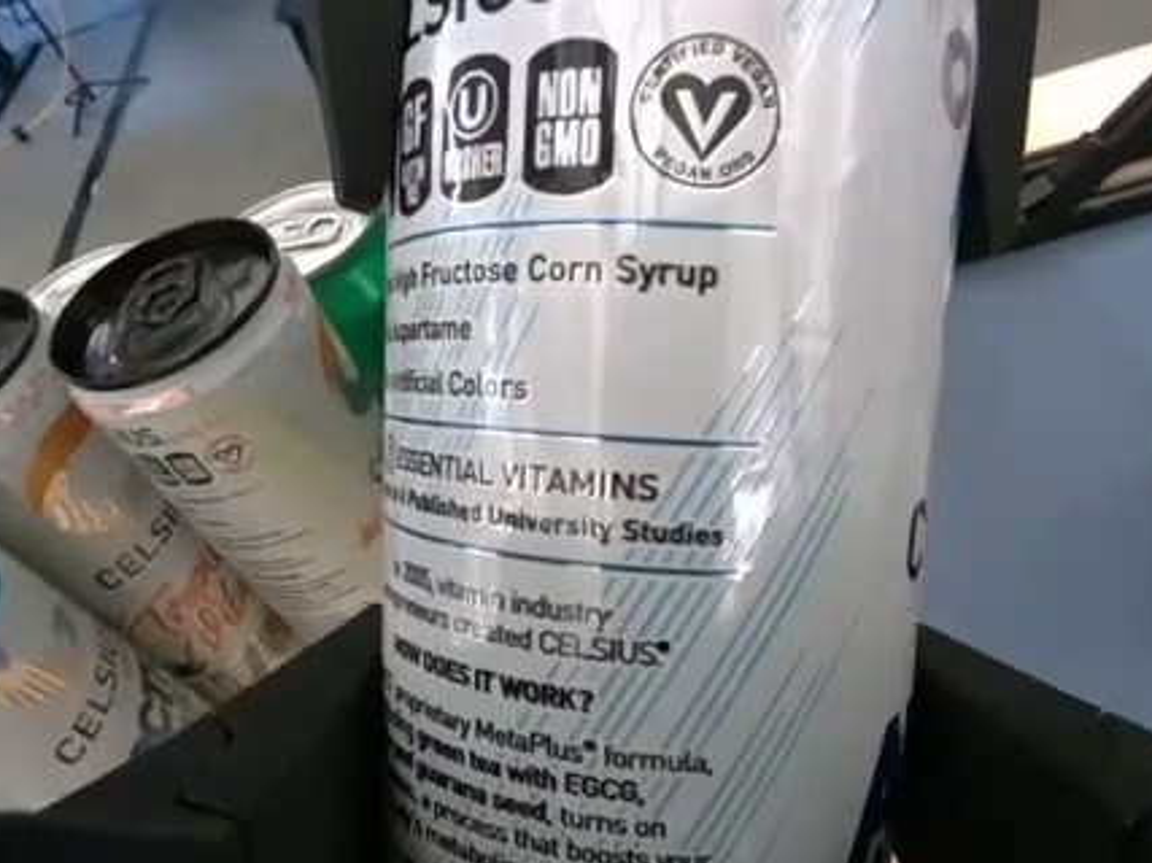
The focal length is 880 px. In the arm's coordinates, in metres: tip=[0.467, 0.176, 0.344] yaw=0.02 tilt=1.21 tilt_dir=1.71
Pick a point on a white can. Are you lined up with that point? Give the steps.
White can: at (681, 160)
Where the gripper would land if lowered vertically: (627, 644)
Gap right in the picture ~ 0.018 m
Gap up in the picture ~ -0.001 m
Picture right, in the arm's axes = (cos(yaw), sin(yaw)) = (cos(0.02), sin(0.02)) = (1.000, 0.020)
Picture up, in the arm's axes = (-sin(yaw), cos(yaw)) = (-0.020, 1.000)
Move = gap right * picture right + gap up * picture up = 0.018 * (1.000, 0.020) + (-0.001) * (-0.020, 1.000) = (0.018, -0.001) m
Goal = tip + move = (0.467, 0.176) + (0.018, -0.001) = (0.485, 0.175) m
Distance to move = sqrt(0.018**2 + (-0.001)**2) = 0.018 m
Lined up (within 0.02 m)? 0.018 < 0.02, so yes
